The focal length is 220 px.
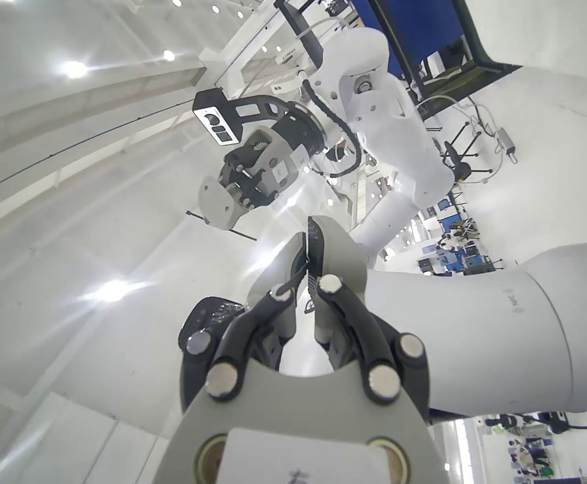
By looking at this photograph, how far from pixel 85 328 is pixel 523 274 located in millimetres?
5071

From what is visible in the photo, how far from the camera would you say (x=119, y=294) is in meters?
3.561

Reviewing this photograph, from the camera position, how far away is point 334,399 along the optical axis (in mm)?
57

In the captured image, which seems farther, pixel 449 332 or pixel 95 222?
pixel 95 222

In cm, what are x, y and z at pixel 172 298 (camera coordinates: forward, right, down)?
(398.1, -243.5, 124.2)

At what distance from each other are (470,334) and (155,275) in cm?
466.3

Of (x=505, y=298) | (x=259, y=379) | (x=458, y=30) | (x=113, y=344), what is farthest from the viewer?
(x=113, y=344)

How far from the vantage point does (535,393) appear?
9.98 inches

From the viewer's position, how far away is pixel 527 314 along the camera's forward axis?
27.4 centimetres

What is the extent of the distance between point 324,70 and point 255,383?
0.902ft

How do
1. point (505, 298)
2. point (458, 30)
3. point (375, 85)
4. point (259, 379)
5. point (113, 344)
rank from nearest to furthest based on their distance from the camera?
1. point (259, 379)
2. point (375, 85)
3. point (505, 298)
4. point (458, 30)
5. point (113, 344)

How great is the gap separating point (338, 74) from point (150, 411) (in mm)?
5439

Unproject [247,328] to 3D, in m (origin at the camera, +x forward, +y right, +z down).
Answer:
(0.078, -0.019, 0.035)

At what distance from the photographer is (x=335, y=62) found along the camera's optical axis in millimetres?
226

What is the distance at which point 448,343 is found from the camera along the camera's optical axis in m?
0.298

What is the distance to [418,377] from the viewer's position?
0.063 metres

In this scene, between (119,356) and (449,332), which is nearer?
(449,332)

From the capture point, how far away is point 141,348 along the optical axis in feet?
11.922

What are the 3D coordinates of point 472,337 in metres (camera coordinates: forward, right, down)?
(0.291, 0.232, 0.143)

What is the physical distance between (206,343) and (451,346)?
34.5 centimetres

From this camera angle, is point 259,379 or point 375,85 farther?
point 375,85

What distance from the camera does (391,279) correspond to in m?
0.412

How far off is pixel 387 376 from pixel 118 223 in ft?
16.045
